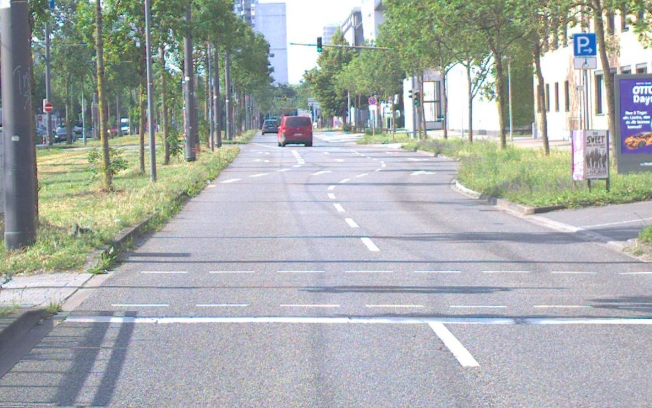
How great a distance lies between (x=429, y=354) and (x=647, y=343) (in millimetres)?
1766

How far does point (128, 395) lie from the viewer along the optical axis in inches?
478

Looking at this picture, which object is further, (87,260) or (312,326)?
(87,260)

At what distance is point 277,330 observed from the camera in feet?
52.5

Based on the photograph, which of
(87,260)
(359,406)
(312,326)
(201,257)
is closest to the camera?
(359,406)

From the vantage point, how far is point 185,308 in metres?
17.8

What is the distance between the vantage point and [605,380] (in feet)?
42.6

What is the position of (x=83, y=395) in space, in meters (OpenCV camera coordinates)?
(-1.38, 1.09, 12.12)

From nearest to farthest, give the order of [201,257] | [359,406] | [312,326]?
[359,406], [312,326], [201,257]

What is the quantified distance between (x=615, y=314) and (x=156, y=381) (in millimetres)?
5829

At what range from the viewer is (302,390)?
1245 cm

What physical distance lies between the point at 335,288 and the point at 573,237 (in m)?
9.74

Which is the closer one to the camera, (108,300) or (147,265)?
(108,300)

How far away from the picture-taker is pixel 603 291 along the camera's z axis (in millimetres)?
19872

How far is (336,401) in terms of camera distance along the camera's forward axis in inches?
470

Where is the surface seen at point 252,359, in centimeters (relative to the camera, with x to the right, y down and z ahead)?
(-48, 102, 1401)

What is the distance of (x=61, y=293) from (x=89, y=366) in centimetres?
593

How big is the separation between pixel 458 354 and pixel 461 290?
5.32 m

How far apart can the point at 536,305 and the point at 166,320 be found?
3.42m

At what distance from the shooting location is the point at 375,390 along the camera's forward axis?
12379 millimetres

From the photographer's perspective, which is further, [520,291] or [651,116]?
[651,116]

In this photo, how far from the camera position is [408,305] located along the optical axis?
59.9 feet

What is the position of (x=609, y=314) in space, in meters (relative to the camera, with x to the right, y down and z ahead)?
(2.34, 0.90, 17.66)
